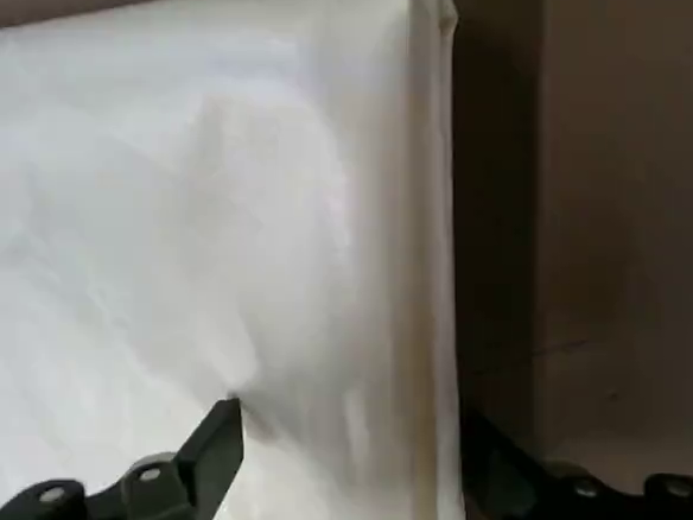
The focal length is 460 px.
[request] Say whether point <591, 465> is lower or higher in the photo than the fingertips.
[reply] lower
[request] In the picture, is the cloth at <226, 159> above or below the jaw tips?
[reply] above
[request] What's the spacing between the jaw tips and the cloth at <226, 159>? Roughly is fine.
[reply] 9 centimeters
